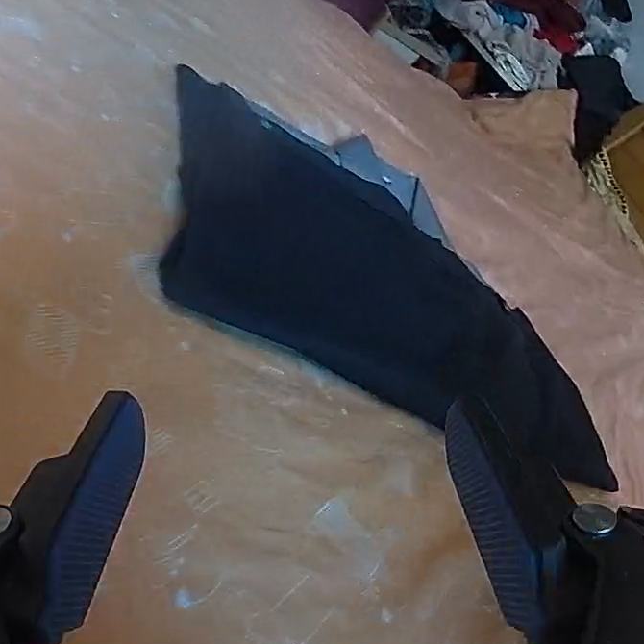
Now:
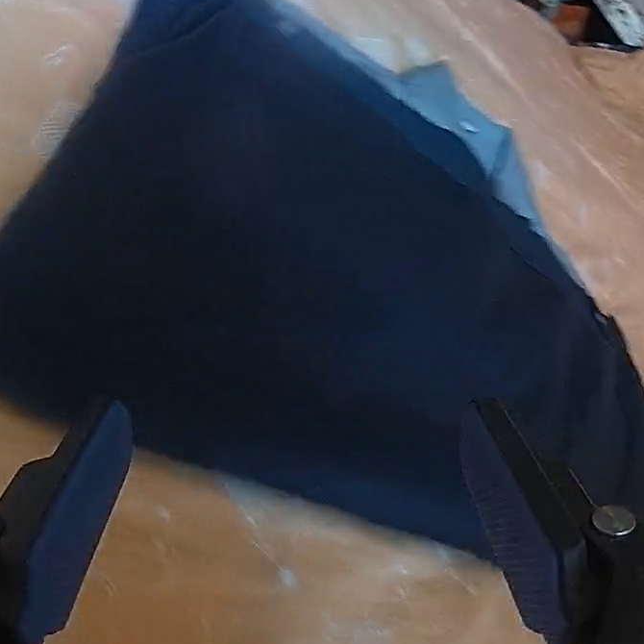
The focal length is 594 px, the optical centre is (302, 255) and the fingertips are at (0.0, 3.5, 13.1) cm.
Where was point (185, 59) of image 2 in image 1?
[221, 152]
